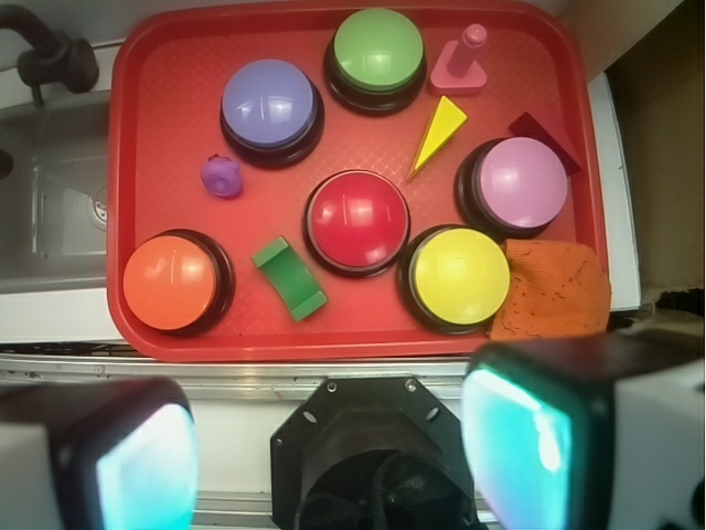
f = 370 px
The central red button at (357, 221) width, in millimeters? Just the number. 80
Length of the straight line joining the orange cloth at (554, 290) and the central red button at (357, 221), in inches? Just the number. 6.2
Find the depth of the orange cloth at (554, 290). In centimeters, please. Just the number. 26.9
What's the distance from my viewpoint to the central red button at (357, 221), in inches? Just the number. 10.9
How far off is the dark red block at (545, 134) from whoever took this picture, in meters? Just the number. 0.279
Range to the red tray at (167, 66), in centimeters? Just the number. 31.5
